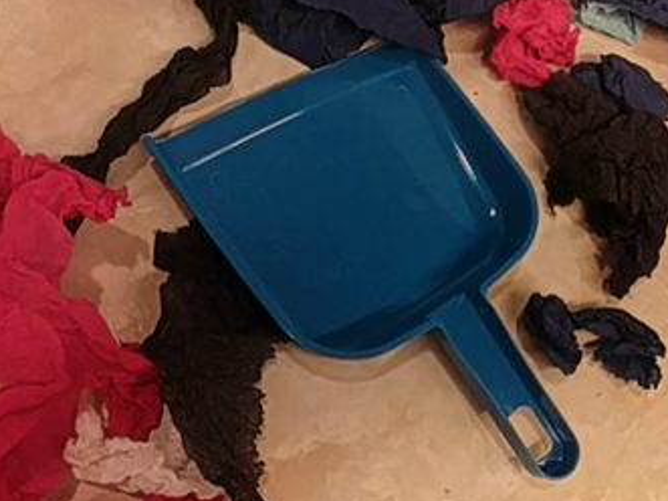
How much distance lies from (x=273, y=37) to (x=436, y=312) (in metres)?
0.134

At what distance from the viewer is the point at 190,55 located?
268 millimetres

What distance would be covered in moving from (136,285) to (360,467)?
102 mm

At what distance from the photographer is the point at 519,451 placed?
24.1cm

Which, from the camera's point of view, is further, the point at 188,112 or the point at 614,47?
the point at 614,47

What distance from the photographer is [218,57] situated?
0.275 meters

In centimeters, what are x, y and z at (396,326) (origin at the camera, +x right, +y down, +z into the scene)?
(2.2, 2.7, 25.8)

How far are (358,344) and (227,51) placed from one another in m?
0.127

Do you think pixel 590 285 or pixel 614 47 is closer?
pixel 590 285

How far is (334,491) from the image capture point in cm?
24.1

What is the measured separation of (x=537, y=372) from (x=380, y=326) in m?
0.066

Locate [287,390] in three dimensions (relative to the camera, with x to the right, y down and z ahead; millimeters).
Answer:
(-17, 50, 251)

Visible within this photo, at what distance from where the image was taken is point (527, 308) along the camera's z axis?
0.261m

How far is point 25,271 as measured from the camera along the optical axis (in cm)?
20.0

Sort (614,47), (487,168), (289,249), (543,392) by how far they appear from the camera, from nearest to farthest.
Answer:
(543,392)
(289,249)
(487,168)
(614,47)

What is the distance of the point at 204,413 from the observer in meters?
0.221

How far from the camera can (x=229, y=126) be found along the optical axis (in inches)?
10.70

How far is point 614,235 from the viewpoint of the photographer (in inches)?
10.89

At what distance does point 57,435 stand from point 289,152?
0.136m

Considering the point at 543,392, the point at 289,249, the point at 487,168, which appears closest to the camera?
the point at 543,392

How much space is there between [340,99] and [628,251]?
0.134 meters

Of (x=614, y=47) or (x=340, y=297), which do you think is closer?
(x=340, y=297)

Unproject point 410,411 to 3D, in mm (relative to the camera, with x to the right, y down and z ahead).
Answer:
(27, 59, 256)
